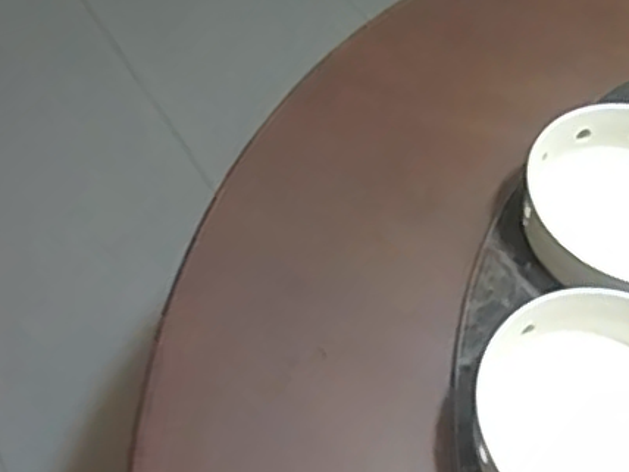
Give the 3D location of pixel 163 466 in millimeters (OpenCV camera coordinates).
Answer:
(-136, 210, 792)

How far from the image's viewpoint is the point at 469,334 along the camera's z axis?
84.0 centimetres

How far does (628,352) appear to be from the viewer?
0.816 meters

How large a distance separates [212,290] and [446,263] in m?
0.313

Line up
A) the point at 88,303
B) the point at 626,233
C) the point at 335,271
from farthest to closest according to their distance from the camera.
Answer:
the point at 88,303
the point at 335,271
the point at 626,233

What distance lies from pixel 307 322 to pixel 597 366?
300 mm

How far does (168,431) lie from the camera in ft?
2.644

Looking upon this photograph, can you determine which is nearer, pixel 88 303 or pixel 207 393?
pixel 207 393

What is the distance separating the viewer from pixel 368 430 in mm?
833

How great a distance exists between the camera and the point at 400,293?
1007 millimetres

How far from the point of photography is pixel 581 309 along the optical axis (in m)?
0.802

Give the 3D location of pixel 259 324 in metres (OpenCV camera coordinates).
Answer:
(-0.056, 0.090, 0.880)

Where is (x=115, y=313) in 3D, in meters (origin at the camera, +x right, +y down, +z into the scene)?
(-0.412, 0.161, 1.803)

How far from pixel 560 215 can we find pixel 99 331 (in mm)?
1188

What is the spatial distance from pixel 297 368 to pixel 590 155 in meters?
0.394

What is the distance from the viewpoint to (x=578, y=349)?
2.647 ft

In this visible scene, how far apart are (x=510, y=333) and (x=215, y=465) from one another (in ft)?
0.973

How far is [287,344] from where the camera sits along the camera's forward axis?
882 mm

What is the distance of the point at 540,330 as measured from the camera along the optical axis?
80.5cm

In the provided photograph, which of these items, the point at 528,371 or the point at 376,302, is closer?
the point at 528,371

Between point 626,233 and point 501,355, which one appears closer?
point 501,355

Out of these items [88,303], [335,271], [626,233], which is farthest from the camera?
[88,303]

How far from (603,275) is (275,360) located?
336mm
